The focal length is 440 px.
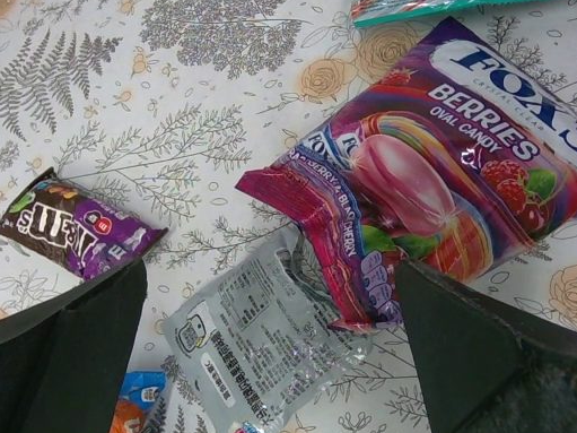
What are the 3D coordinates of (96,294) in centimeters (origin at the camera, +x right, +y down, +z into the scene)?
(-4.8, 1.9, 10.8)

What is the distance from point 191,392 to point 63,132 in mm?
215

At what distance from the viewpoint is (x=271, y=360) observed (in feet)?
0.734

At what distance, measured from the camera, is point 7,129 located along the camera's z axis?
34.9cm

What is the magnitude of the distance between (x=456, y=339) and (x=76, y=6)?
1.284 ft

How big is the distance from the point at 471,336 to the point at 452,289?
0.059ft

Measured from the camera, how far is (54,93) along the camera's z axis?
1.119ft

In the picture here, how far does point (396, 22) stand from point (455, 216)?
0.143 metres

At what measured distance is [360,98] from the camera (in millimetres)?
217

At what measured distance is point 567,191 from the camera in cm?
17.3

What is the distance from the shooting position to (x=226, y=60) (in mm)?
296

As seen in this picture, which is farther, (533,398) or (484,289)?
(484,289)

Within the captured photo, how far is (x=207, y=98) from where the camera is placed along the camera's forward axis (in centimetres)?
29.3

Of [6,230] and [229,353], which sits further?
[6,230]

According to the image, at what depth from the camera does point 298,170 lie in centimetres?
22.0

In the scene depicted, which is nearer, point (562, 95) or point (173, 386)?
point (562, 95)

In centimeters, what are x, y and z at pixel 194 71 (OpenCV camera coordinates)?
(-6.5, -10.0, 30.2)
